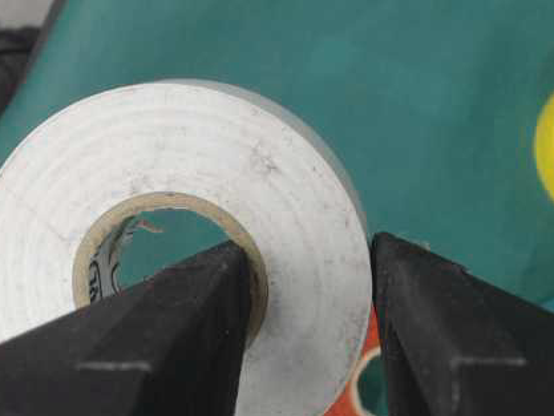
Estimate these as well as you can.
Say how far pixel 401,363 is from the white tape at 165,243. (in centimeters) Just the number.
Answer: 23.1
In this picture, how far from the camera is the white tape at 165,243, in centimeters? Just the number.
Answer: 35.0
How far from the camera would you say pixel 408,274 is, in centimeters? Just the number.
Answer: 12.1
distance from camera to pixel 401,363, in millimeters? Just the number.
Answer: 128
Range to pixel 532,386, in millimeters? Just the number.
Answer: 82
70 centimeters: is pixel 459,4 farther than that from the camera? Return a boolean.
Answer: false
